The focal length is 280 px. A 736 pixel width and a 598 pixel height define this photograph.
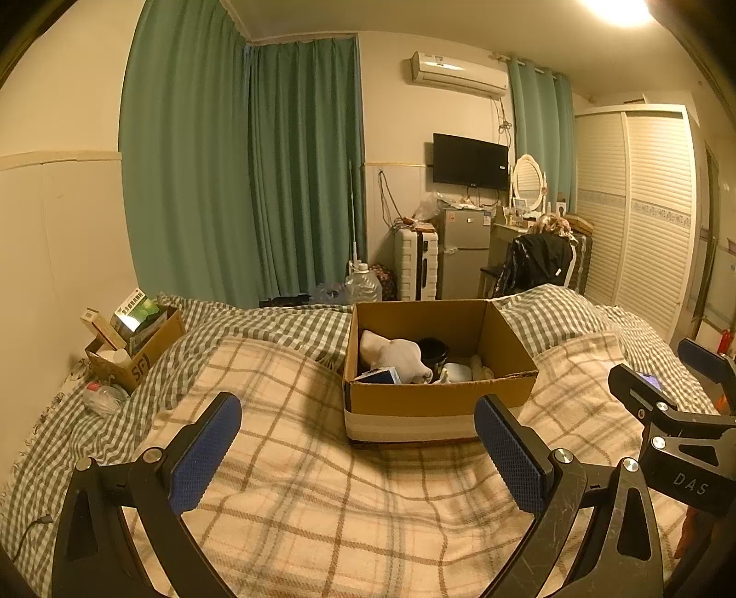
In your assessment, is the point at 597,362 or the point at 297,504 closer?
the point at 297,504

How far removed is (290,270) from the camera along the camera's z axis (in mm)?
2379

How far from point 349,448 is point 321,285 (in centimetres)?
207.0

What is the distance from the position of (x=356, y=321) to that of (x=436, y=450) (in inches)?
8.38

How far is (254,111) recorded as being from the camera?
174.5cm

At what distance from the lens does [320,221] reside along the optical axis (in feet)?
7.250

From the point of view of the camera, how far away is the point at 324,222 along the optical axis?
222.3 cm

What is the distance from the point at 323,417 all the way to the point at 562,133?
10.541ft

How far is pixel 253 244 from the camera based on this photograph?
211.9 centimetres

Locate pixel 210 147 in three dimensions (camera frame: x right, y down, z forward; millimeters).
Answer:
(-814, -926, 1213)

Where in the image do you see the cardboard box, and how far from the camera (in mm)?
[437, 400], 266 mm

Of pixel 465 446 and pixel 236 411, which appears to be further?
pixel 465 446

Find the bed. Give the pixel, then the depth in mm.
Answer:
(295, 488), 208 mm

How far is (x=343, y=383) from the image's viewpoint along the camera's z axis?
270 millimetres

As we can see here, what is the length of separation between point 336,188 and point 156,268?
1648 mm

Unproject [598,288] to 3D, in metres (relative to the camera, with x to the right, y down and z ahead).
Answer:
(2.286, -0.246, 1.952)

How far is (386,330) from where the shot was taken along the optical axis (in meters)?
0.437

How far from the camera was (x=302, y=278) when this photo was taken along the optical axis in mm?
2419

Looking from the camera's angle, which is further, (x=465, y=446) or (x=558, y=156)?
(x=558, y=156)
